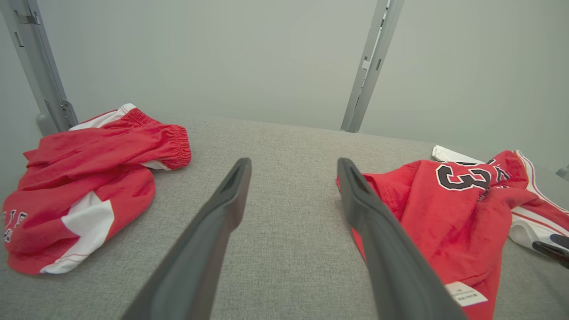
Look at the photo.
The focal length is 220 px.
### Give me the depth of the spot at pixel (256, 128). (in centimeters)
43.4 centimeters

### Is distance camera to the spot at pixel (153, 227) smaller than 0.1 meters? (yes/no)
no

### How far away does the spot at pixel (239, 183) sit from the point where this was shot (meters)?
0.087 meters

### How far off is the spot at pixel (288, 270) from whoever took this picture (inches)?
7.8 inches

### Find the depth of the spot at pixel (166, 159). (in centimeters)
26.5 centimeters

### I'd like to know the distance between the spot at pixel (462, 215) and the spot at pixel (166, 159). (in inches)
14.4 inches

